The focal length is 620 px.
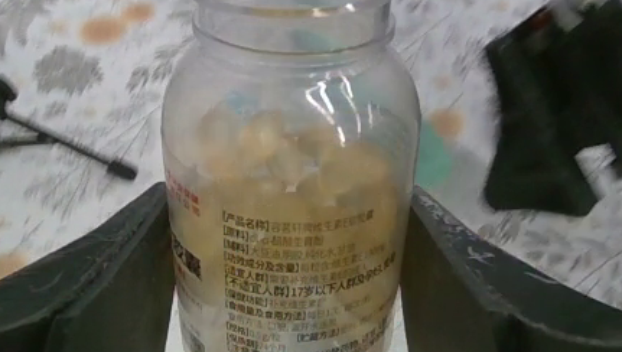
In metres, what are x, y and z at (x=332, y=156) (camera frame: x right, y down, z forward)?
(0.003, -0.003, 0.103)

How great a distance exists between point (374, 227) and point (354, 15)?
3.9cm

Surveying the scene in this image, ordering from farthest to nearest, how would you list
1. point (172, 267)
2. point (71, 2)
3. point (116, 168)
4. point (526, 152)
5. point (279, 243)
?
point (71, 2)
point (116, 168)
point (526, 152)
point (172, 267)
point (279, 243)

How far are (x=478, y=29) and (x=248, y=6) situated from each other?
1.906ft

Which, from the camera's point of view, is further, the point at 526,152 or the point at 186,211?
the point at 526,152

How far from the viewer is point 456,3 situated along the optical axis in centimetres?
64.9

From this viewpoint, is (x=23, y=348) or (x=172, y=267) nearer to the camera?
(x=23, y=348)

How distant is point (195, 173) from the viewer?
0.108m

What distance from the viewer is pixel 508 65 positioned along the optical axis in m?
0.306

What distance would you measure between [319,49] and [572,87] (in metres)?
0.245

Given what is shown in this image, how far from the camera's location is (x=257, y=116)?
10.0 centimetres

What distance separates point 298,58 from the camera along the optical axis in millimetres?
97

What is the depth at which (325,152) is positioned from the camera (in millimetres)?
102

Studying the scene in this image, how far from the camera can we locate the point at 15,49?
1.786ft

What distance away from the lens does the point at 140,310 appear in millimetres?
108

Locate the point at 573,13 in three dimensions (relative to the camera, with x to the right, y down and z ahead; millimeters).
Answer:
(128, -80, 300)

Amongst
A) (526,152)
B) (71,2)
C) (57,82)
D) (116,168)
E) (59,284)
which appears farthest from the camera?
(71,2)

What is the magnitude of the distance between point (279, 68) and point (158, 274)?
0.049 metres

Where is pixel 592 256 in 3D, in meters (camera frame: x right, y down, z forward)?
(0.216, 0.061, 0.487)

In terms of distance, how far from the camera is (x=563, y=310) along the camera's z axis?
7.8cm

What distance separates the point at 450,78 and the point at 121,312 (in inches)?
20.56

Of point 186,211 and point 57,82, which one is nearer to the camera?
point 186,211

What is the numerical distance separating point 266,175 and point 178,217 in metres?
0.025
